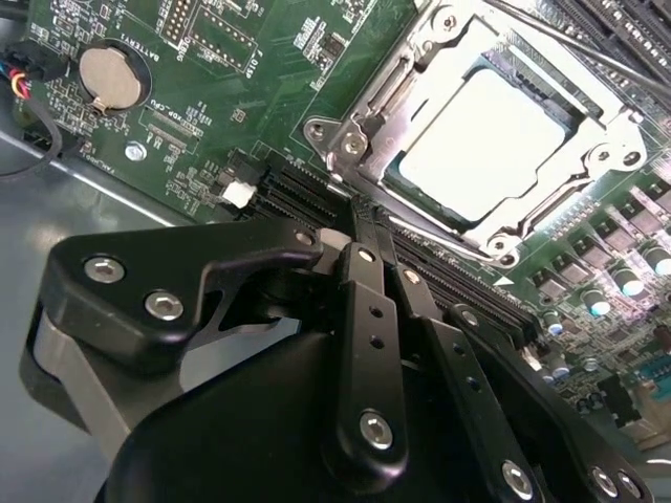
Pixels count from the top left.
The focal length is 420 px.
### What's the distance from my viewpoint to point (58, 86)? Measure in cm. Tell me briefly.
The estimated depth of point (58, 86) from the camera is 14.4 centimetres.

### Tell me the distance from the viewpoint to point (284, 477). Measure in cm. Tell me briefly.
Point (284, 477) has a depth from the camera of 5.7 centimetres.

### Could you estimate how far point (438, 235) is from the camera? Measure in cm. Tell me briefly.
From the viewpoint of this photo, point (438, 235) is 16.6 centimetres away.

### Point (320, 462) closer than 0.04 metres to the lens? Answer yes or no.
No

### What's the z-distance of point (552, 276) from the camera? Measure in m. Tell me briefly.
The camera sees point (552, 276) at a depth of 0.171 metres.

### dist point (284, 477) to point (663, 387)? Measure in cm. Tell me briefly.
The distance from point (284, 477) to point (663, 387) is 22.0 centimetres.

